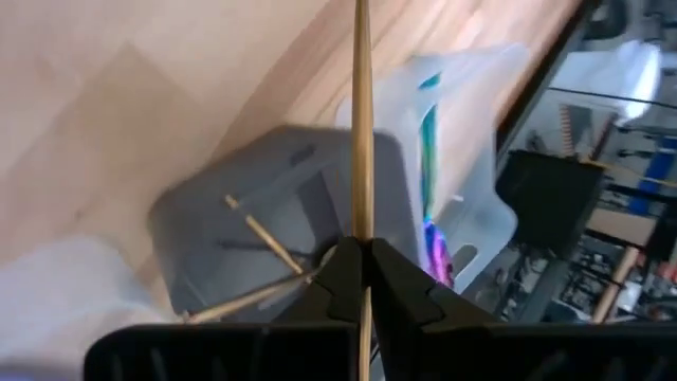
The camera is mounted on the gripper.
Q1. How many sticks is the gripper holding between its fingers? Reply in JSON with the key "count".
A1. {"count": 1}

Q2. What's the z-distance of the dark bin @ (266, 238) from the camera (m)?
A2. 0.25 metres.

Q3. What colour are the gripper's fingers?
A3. The gripper's fingers are black.

Q4. depth of the surface at (541, 289)
(in m)
A4. 2.29 metres.

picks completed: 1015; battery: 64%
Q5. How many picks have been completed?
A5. 1015 picks have been completed.

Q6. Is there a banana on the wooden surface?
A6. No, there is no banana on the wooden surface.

Q7. Less than 0.56 metres between the lens and the surface at (480, 267)? True or false?
A7. True.

Q8. In this image, which is closer: the surface at (284, 120) or the surface at (542, 286)?
A8. The surface at (284, 120).

